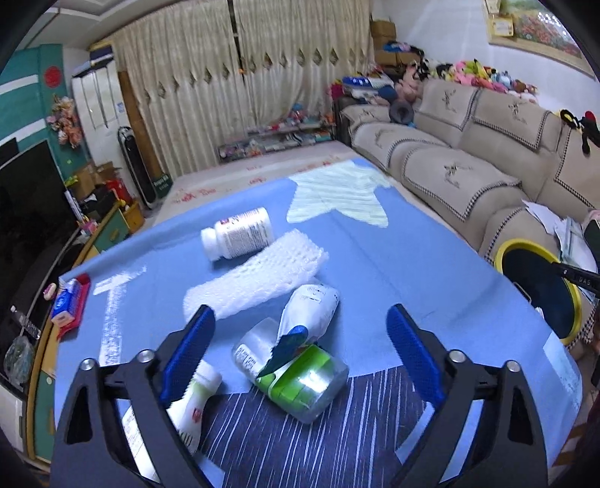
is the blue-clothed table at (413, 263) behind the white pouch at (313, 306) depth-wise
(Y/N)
Y

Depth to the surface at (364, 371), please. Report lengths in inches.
Approx. 6.3 in

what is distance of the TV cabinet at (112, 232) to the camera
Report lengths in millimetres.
Approx. 1420 mm

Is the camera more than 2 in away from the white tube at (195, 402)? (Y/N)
Y

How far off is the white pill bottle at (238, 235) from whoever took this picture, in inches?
Approx. 9.9 in

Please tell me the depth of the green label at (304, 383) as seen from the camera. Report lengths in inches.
Approx. 4.7 in

